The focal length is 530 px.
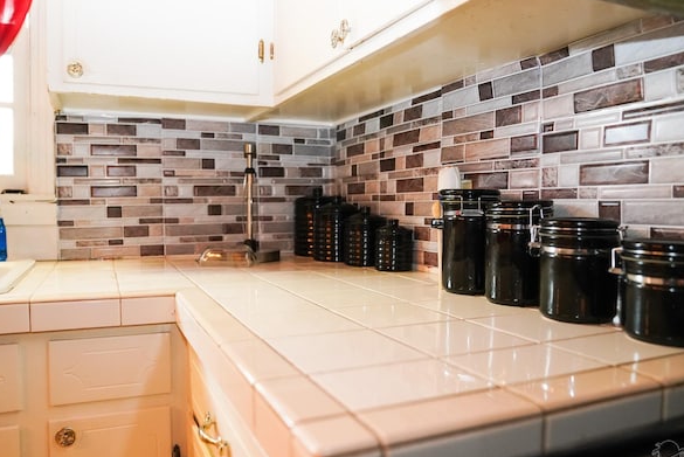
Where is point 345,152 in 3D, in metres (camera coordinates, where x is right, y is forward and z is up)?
(0.01, 2.06, 0.30)

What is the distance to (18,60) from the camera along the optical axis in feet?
6.03

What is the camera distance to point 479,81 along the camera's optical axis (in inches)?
53.1

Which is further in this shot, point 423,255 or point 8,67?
point 8,67

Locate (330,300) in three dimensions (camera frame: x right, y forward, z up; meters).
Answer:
(-0.02, 1.08, -0.15)

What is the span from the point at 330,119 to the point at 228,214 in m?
0.54

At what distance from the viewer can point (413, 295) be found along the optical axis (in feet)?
3.77

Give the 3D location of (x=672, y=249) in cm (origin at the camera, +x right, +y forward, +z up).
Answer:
(45, 71, -3)

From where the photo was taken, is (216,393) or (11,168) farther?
(11,168)

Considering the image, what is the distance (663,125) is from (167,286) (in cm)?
109

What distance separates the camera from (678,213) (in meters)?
0.87

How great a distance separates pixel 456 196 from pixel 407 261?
0.45m

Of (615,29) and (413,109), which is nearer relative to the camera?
(615,29)

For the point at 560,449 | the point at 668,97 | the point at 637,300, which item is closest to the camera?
the point at 560,449

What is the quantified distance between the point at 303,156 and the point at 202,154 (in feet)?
1.29

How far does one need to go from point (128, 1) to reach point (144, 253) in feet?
2.77

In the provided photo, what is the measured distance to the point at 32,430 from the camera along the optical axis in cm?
117

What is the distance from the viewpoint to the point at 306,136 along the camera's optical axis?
2125mm

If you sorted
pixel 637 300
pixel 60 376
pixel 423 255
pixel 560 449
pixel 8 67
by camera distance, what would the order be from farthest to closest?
1. pixel 8 67
2. pixel 423 255
3. pixel 60 376
4. pixel 637 300
5. pixel 560 449

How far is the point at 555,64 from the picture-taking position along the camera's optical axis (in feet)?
3.68

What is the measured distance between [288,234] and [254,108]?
544 millimetres

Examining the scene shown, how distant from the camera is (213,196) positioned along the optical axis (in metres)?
2.00

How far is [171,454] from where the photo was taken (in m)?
1.27
